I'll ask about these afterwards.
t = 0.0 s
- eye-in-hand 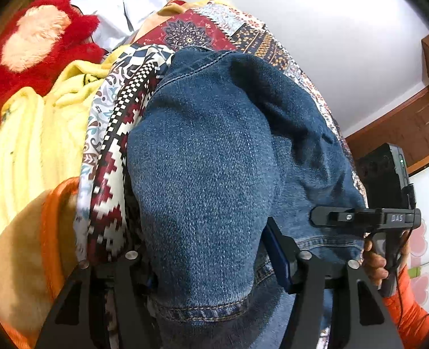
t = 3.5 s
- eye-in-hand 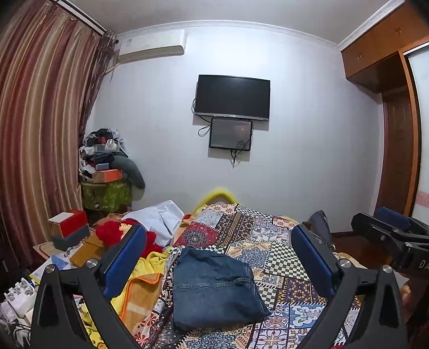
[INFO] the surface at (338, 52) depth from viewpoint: 1454 mm
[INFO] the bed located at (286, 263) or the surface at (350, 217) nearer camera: the bed located at (286, 263)
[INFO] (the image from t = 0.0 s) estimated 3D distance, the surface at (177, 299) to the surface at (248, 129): 99 mm
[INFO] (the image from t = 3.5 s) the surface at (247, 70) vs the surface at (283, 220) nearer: the surface at (283, 220)
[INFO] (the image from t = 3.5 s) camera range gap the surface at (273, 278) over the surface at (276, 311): 147 mm
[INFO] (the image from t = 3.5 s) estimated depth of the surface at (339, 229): 1750 mm
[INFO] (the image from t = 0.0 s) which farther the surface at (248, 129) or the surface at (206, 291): the surface at (248, 129)
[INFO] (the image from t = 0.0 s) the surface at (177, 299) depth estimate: 71 mm
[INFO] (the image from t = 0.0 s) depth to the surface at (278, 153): 115 mm
